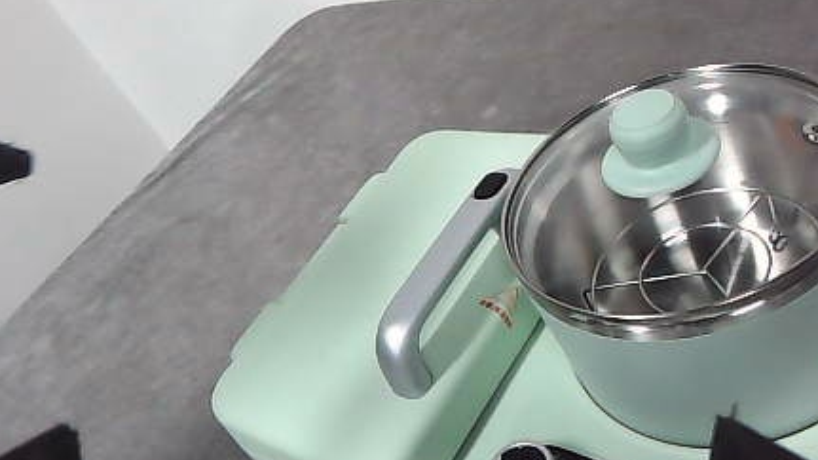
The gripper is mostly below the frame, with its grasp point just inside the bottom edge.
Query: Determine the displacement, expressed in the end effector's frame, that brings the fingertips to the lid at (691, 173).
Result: Right by 120 mm, down by 27 mm, forward by 230 mm
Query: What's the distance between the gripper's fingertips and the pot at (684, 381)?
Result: 255 mm
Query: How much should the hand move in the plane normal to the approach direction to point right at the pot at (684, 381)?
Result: Right by 117 mm, down by 106 mm
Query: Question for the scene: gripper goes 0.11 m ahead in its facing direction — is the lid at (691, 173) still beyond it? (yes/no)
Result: Yes
